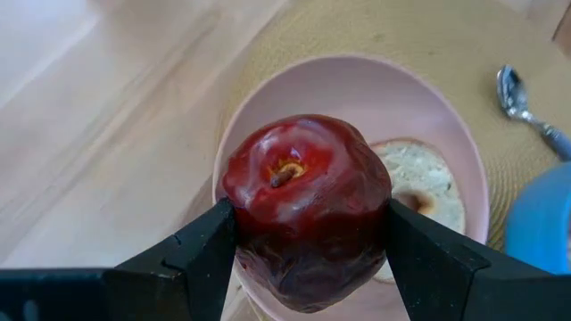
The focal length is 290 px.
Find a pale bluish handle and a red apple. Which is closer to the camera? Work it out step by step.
Pale bluish handle: pixel (556, 138), depth ≈ 26.7 cm
Red apple: pixel (304, 183), depth ≈ 9.4 cm
Comparison: 9.4 < 26.7
Answer: red apple
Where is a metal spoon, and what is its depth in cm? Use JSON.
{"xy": [512, 94], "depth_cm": 26.0}
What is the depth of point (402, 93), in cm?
22.6
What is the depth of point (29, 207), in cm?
18.2
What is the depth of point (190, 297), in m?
0.065
